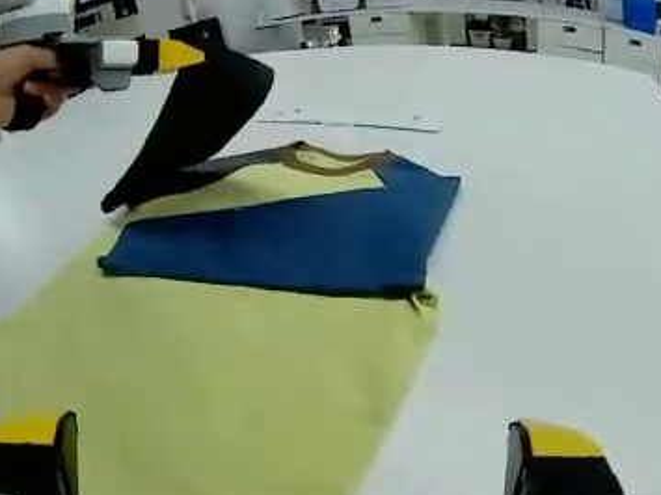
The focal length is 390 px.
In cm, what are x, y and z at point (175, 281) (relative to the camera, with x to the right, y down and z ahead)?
(-12.9, 3.0, 31.2)

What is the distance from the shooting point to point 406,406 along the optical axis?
0.661ft

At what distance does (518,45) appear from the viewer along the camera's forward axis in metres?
3.928

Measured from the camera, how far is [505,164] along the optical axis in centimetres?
39.5

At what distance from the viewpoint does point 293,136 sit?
20.98 inches

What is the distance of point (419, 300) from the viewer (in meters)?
0.259

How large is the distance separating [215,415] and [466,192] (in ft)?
0.951

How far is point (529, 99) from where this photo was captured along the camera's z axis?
552mm

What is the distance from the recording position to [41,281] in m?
0.340

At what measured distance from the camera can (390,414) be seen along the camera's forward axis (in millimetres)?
199

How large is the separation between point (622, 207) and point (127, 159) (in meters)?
0.698

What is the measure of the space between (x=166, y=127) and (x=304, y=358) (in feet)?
0.869

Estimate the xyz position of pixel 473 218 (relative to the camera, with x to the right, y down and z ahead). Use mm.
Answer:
(125, -24, 327)

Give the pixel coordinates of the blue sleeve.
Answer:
(291, 244)

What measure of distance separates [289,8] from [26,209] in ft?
7.920

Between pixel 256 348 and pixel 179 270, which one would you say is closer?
pixel 256 348

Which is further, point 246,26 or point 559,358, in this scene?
point 246,26

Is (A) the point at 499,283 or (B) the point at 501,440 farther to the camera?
(A) the point at 499,283
